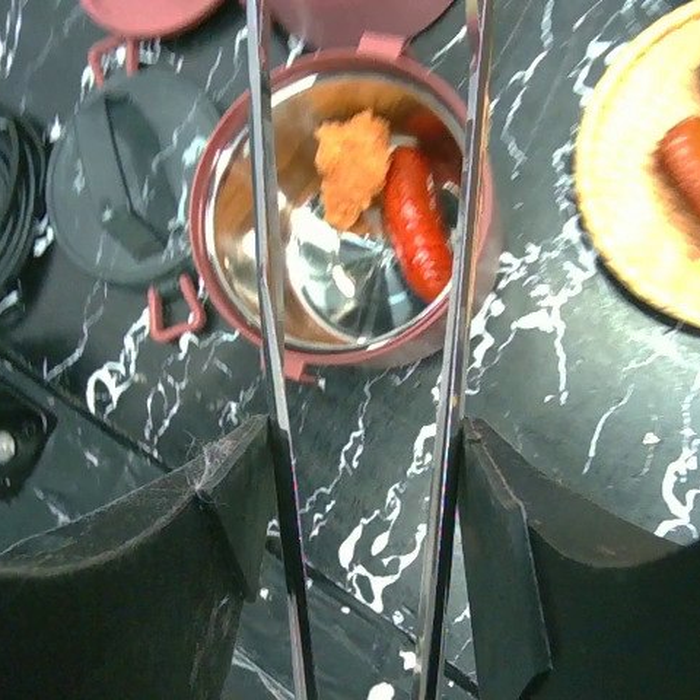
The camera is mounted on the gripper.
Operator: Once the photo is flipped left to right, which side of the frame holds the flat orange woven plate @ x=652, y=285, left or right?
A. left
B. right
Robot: A.
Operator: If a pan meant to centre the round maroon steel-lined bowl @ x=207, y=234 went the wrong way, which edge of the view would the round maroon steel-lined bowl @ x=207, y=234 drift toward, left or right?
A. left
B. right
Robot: A.
